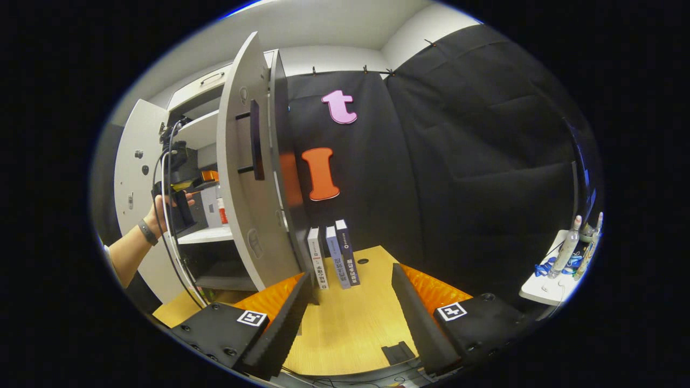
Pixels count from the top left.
- measured depth of pixel [302, 190]: 0.906 metres
- pixel [402, 178] distance from lens: 0.994 metres
- depth reading for pixel [409, 250]: 1.039 metres
- range to pixel [288, 176]: 0.533 metres
- camera-to-pixel [271, 243] distance: 0.309 metres
- pixel [453, 221] depth value: 0.816 metres
- point-to-point distance pixel [402, 178]–pixel [271, 243]: 0.877 metres
- pixel [215, 150] range from camera: 0.662 metres
